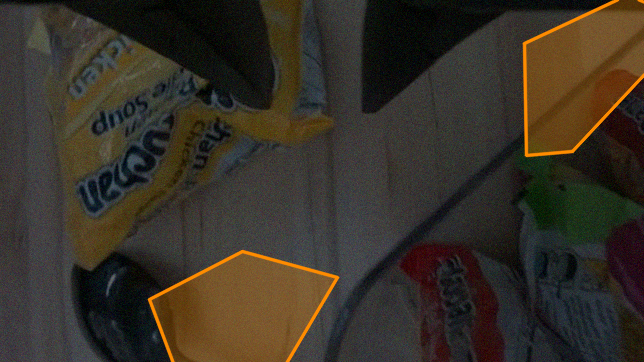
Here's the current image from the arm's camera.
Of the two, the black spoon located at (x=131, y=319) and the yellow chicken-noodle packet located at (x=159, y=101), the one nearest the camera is the yellow chicken-noodle packet.
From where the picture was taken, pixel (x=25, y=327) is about 0.213 m away.
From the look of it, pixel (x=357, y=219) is 0.186 m from the camera.
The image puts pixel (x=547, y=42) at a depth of 0.172 m.
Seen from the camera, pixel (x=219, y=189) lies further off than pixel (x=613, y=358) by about 0.112 m.
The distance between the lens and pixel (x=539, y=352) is 0.096 m.
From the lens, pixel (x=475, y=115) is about 0.177 m away.
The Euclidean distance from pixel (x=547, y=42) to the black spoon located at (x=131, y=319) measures 0.217 m.
